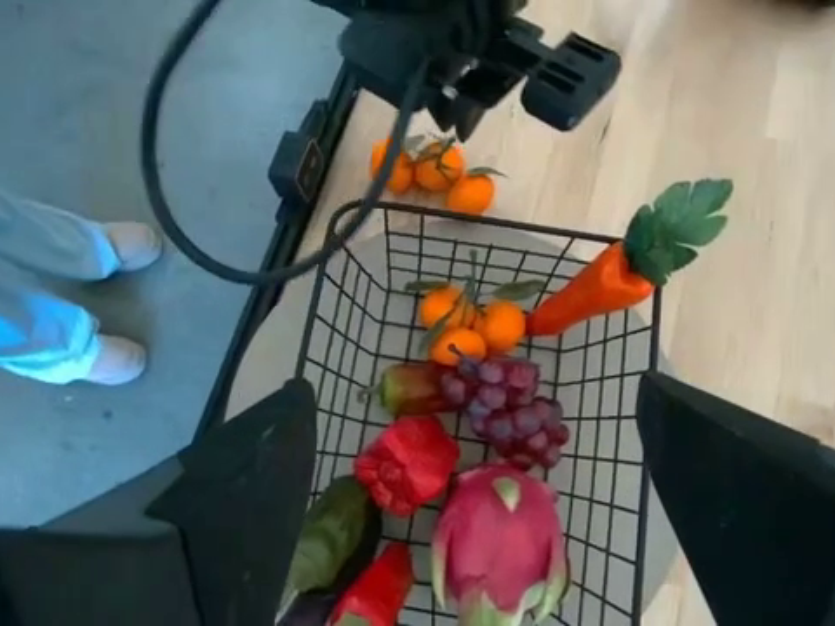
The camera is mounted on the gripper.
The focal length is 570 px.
If you crop this photo a little at a time from the bottom edge, which of the carrot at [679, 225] or the pink dragon fruit at [501, 559] gets cut off first?
Answer:
the pink dragon fruit
If the red pepper at [404, 468] and the carrot traded places, would the carrot end up to the left or right of the red pepper at [404, 468]?
Answer:
left
Poking the pink dragon fruit at [501, 559] so it drifts toward the carrot: right or left side, as the camera sees it?
Answer:
left
Printing this photo line by line beginning at the top, would the carrot start printing later than the red pepper at [404, 468]?
Answer:
no
